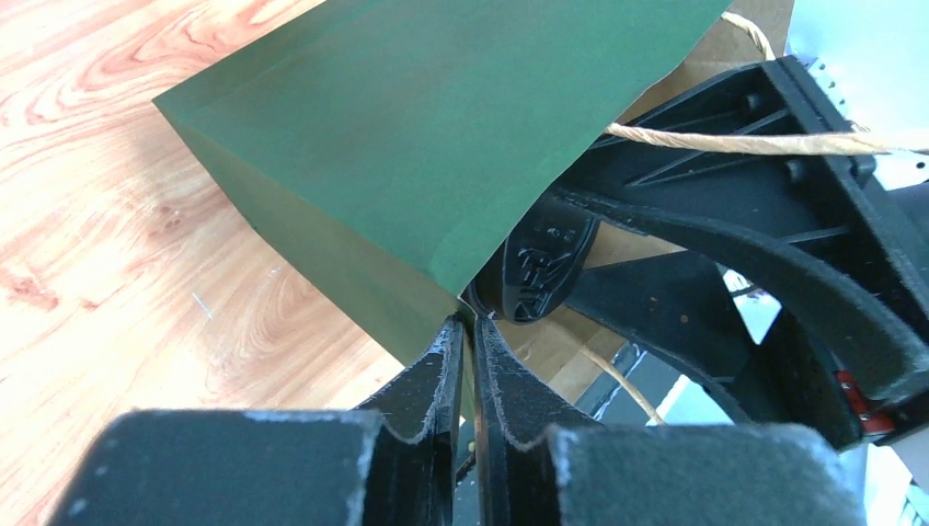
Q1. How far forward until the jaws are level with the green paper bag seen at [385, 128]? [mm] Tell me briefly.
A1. That'd be 67 millimeters.

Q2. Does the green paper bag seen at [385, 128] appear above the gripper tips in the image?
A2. Yes.

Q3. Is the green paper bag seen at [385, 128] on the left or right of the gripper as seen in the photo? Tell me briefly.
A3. The green paper bag seen at [385, 128]? left.

